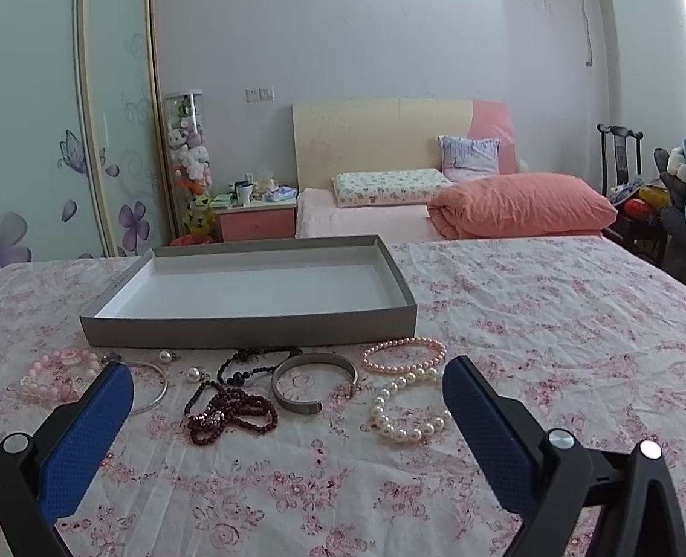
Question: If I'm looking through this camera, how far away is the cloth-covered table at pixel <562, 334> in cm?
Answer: Approximately 32.3 cm

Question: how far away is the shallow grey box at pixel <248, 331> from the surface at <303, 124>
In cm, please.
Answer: Approximately 208.9 cm

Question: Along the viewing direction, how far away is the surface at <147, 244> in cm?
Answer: Approximately 196.5 cm

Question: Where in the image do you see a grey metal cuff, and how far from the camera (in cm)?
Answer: <314, 383>, 28.5 cm

